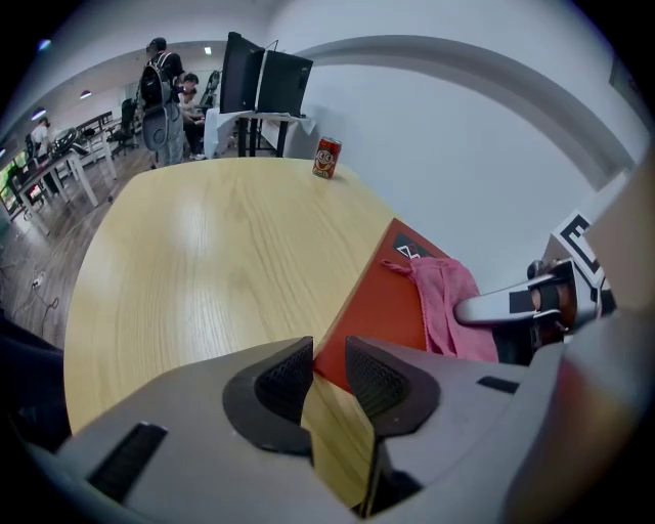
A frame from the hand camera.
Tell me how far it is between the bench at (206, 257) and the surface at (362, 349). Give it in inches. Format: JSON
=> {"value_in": 7.0}
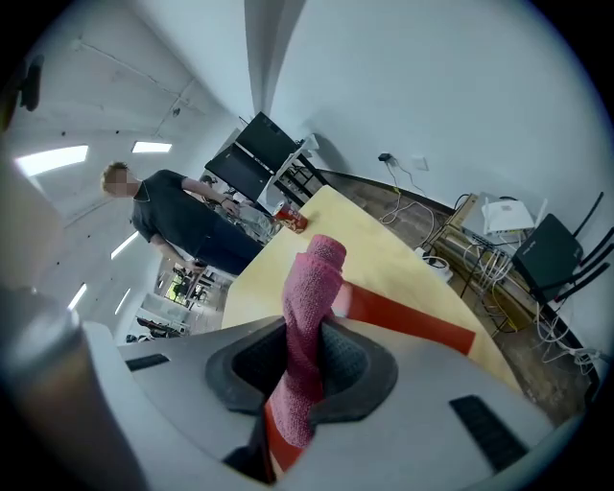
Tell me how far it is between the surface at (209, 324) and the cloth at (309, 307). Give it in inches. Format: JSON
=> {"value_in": 153.0}
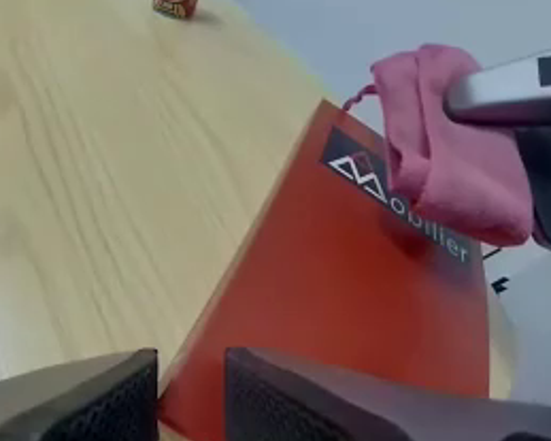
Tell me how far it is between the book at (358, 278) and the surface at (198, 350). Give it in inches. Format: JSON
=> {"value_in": 3.6}
